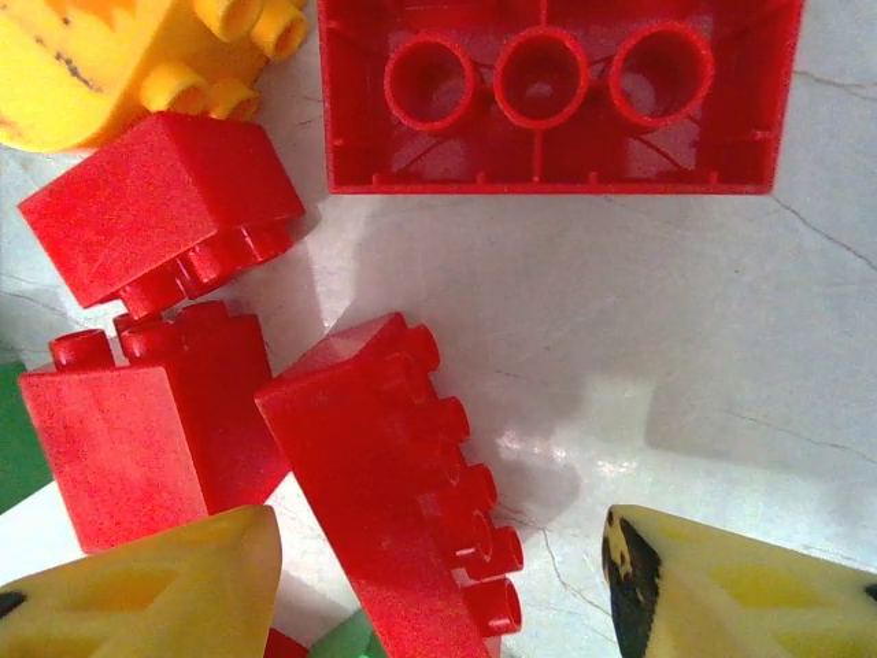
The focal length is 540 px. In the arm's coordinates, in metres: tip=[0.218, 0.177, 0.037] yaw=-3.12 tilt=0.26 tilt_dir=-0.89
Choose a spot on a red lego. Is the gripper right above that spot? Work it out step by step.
Red lego: pixel (361, 424)
Going straight down, the gripper lands at: (440, 533)
Error right in the image ≈ -0.012 m
Error up in the image ≈ 0.021 m
Image right, in the arm's axes = (cos(yaw), sin(yaw)) = (cos(-3.12), sin(-3.12)) = (-1.000, -0.022)
Image up, in the arm's axes = (-sin(yaw), cos(yaw)) = (0.022, -1.000)
Move = error right * image right + error up * image up = -0.012 * (-1.000, -0.022) + 0.021 * (0.022, -1.000) = (0.012, -0.021) m
Target = tip + move = (0.218, 0.177) + (0.012, -0.021) = (0.230, 0.156) m
Distance to move = sqrt(0.012^2 + (-0.021)^2) = 0.024 m
Lined up (within 0.02 m)? 0.024 >= 0.02, so no
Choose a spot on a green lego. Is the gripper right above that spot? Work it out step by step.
Green lego: pixel (25, 473)
Going straight down, the gripper lands at: (440, 533)
Error right in the image ≈ -0.106 m
Error up in the image ≈ -0.008 m (measured in the arm's xy plane; from this camera angle, the point appears above the landing spot)
Image right, in the arm's axes = (cos(yaw), sin(yaw)) = (cos(-3.12), sin(-3.12)) = (-1.000, -0.022)
Image up, in the arm's axes = (-sin(yaw), cos(yaw)) = (0.022, -1.000)
Move = error right * image right + error up * image up = -0.106 * (-1.000, -0.022) + (-0.008) * (0.022, -1.000) = (0.106, 0.010) m
Target = tip + move = (0.218, 0.177) + (0.106, 0.010) = (0.324, 0.187) m
Distance to move = sqrt(0.106^2 + 0.010^2) = 0.106 m
Lined up (within 0.02 m)? 0.106 >= 0.02, so no
